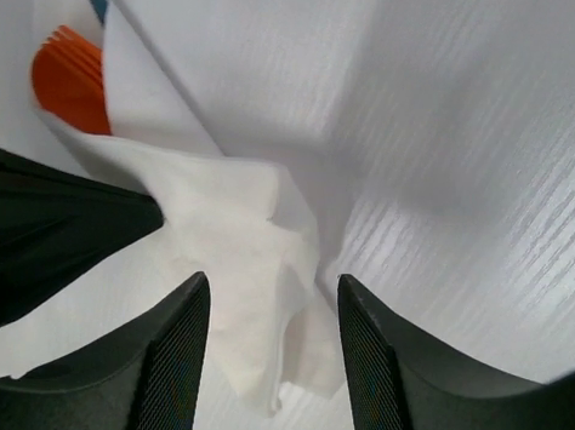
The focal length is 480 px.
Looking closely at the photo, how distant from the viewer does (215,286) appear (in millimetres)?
228

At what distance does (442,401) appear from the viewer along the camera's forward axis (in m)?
0.055

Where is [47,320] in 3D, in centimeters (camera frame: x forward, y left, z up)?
(30.1, 15.5, -6.8)

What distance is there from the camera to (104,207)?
0.191 meters

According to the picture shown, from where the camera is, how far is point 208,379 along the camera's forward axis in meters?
0.258

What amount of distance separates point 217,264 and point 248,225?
0.100 feet

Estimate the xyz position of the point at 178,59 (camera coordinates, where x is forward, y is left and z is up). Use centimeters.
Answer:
(20.0, 4.6, 6.5)

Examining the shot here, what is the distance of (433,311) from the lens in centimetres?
19.3

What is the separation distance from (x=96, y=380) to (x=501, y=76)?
14.8 centimetres

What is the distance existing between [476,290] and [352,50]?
101 mm

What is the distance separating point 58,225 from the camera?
0.185 meters

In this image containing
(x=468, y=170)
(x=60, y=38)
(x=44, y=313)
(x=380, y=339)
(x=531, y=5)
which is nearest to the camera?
(x=380, y=339)

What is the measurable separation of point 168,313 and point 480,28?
0.425 feet

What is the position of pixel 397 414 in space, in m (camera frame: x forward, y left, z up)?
(0.075, -0.017, -0.032)

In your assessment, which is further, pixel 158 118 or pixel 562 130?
pixel 158 118

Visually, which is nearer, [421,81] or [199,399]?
[421,81]

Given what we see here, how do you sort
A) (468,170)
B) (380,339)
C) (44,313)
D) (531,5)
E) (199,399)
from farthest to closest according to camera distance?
(44,313) → (199,399) → (468,170) → (531,5) → (380,339)

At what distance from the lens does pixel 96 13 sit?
208 millimetres

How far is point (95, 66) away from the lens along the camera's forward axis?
208 mm

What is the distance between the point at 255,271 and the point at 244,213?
1.19 inches

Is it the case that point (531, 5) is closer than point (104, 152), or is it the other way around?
point (531, 5)

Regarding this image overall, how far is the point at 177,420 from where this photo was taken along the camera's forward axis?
0.104 metres

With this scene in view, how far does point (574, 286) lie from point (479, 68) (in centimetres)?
8.4
